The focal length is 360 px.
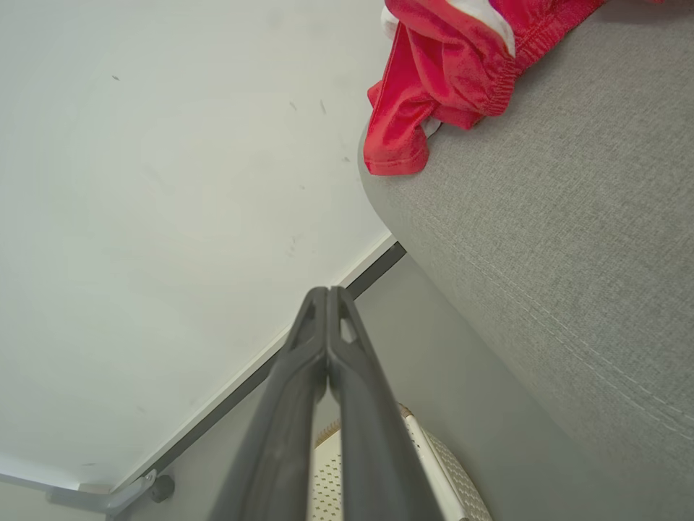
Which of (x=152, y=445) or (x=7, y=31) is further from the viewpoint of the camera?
(x=152, y=445)

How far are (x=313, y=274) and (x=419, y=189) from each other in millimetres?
452

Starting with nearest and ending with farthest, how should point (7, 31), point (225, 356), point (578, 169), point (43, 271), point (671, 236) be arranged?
1. point (671, 236)
2. point (578, 169)
3. point (7, 31)
4. point (43, 271)
5. point (225, 356)

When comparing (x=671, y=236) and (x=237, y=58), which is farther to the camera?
(x=237, y=58)

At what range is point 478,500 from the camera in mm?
407

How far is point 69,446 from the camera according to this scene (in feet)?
2.699

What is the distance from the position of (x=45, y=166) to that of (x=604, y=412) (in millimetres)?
731

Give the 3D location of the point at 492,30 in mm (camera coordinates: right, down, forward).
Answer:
(82, -130, 206)

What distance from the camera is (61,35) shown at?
0.463m

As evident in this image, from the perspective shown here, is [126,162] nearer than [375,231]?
Yes

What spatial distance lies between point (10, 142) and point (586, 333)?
73.1 centimetres

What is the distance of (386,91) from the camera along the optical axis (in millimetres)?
335

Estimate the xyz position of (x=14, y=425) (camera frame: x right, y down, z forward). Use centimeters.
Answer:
(-77.9, 38.2, 75.0)

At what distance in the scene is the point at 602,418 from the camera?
0.168m

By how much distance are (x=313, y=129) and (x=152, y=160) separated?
0.866 feet

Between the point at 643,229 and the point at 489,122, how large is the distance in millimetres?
144

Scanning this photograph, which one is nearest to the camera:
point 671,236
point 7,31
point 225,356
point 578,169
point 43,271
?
point 671,236

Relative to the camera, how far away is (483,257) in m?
0.244

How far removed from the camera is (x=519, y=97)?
0.258 metres

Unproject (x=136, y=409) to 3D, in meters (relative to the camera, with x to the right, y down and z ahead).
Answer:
(-0.515, 0.364, 0.815)

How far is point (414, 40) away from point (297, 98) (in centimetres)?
34.9

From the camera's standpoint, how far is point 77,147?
53.2 centimetres

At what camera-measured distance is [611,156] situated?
0.187 meters
